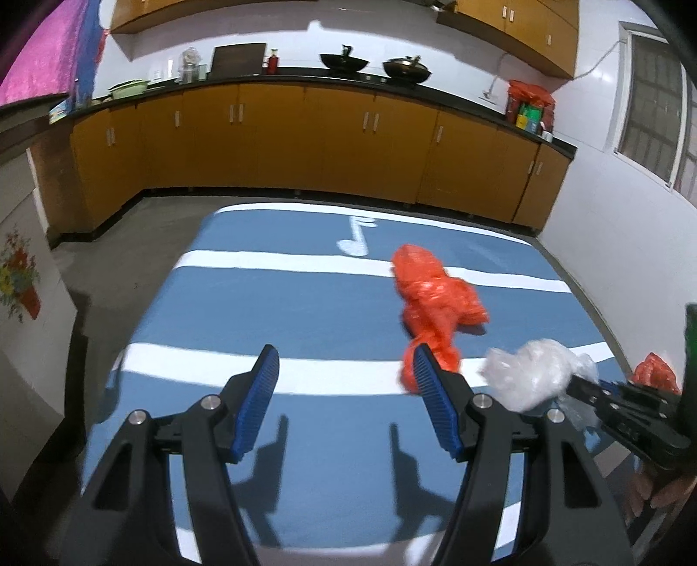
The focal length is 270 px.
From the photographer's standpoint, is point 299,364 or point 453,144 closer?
point 299,364

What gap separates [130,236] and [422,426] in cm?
156.0

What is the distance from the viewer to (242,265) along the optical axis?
25.5 centimetres

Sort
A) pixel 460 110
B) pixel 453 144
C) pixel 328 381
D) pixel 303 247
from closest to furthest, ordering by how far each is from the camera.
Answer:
1. pixel 328 381
2. pixel 303 247
3. pixel 460 110
4. pixel 453 144

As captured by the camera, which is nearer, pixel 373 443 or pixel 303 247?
pixel 373 443

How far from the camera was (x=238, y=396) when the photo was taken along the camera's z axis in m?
0.077

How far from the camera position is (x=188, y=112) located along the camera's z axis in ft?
3.623

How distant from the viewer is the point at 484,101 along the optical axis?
5.068ft

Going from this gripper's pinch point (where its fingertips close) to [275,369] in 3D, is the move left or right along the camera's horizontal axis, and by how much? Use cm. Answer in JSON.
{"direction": "left", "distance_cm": 3.1}

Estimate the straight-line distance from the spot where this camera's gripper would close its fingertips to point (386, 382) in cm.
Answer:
6.6

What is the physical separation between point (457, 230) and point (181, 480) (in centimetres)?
44.2

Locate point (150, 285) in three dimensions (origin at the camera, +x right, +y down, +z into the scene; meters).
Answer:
(-0.786, 0.006, 0.859)

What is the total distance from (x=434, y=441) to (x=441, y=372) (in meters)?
0.091

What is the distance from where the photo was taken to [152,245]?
1.043 meters

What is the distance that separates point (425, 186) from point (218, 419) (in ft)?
5.500

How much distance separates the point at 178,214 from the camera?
4.185ft

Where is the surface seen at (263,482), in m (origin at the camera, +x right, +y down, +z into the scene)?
(-0.046, 0.111, 0.114)

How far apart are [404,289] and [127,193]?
1815 mm

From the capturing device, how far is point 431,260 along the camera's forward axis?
0.249m

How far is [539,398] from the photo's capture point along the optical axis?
0.141m

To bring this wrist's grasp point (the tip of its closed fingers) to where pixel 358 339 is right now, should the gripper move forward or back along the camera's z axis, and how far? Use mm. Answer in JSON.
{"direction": "forward", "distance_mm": 75}

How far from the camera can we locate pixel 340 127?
1.278 m

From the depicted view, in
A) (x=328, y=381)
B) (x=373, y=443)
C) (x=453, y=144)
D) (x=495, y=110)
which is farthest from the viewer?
(x=495, y=110)

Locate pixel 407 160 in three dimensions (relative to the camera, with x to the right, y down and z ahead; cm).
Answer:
(35.5, -72.0, 141.5)

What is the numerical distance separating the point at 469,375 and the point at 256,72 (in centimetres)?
206.8

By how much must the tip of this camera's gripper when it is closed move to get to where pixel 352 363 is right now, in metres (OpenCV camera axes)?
(0.004, 0.023, 0.058)

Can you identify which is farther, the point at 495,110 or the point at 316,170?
the point at 495,110
